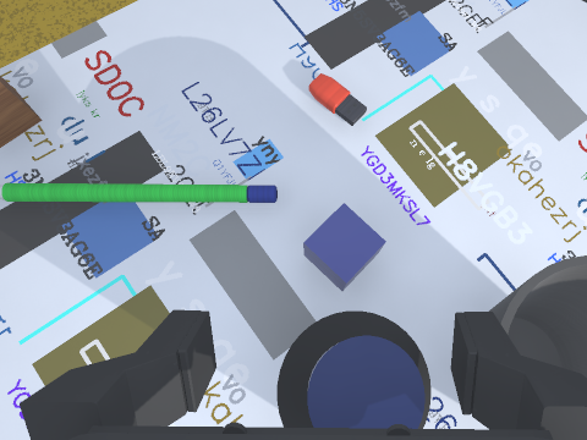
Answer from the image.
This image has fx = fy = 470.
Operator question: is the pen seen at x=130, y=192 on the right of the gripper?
no
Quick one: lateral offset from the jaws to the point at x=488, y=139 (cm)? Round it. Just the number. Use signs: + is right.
8
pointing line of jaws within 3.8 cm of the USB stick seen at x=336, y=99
no
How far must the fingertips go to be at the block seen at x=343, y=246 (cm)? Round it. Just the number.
6
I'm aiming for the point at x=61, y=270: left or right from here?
left
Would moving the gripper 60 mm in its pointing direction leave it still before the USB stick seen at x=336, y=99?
yes
